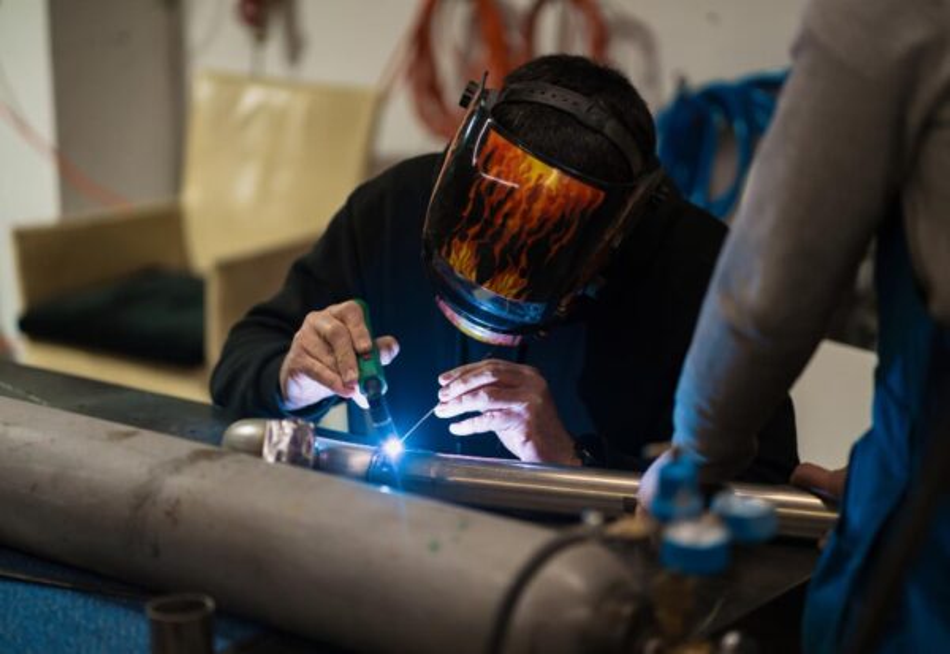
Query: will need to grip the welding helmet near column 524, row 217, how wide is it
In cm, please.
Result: Probably around 22.7 centimeters.
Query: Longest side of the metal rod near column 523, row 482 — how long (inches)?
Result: close to 28.0 inches
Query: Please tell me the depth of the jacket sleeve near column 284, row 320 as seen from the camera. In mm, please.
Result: Maybe 2580 millimeters.
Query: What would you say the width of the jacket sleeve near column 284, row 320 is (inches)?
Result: Around 6.8 inches, I'd say.
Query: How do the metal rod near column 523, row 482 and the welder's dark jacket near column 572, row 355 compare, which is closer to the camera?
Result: Pretty sure it's the metal rod.
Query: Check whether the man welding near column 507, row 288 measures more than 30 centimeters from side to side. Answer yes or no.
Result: Yes
